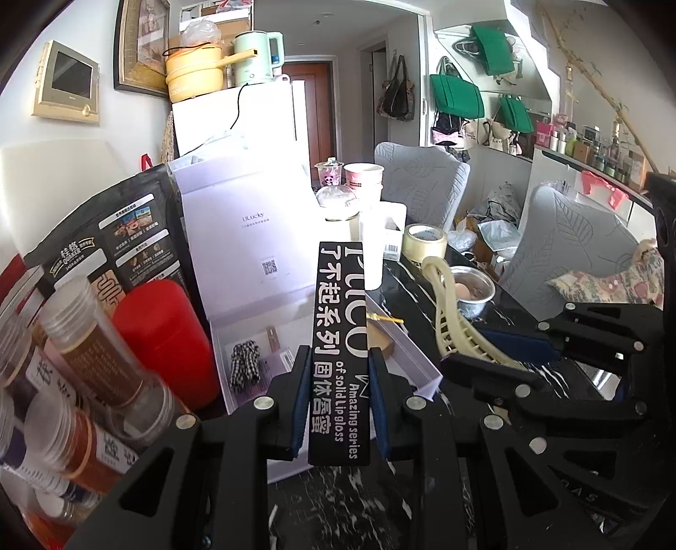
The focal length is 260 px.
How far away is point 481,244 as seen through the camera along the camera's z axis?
167.7 centimetres

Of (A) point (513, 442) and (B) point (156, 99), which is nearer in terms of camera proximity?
(A) point (513, 442)

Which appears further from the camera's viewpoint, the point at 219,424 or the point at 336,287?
the point at 336,287

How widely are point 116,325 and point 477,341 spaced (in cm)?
30.7

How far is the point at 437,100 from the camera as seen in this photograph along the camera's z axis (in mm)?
1388

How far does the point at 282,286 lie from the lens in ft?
1.22

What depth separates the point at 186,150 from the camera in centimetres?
74.3

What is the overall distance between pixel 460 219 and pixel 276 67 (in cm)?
191.1

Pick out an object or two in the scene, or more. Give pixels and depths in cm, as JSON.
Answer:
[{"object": "red canister", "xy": [163, 339], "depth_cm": 20.9}, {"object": "crowded black marble table", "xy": [423, 296], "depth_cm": 44.5}, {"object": "small metal bowl", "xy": [476, 291], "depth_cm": 40.6}, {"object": "open white gift box", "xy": [254, 237], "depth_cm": 37.6}, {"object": "long black lip gloss box", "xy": [340, 339], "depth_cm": 11.5}]

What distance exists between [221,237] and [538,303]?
680mm

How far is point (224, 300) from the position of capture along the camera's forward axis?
1.124ft

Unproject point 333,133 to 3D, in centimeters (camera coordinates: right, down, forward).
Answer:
(-5.4, -228.4, 340.1)

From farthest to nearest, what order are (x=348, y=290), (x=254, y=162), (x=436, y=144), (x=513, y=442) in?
1. (x=436, y=144)
2. (x=254, y=162)
3. (x=348, y=290)
4. (x=513, y=442)

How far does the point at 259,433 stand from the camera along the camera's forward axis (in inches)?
2.58

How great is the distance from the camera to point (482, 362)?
10.4 centimetres

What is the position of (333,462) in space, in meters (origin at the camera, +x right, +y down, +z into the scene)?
(-0.001, 0.070, 0.086)

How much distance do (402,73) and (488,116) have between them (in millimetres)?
862

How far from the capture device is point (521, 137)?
1750mm
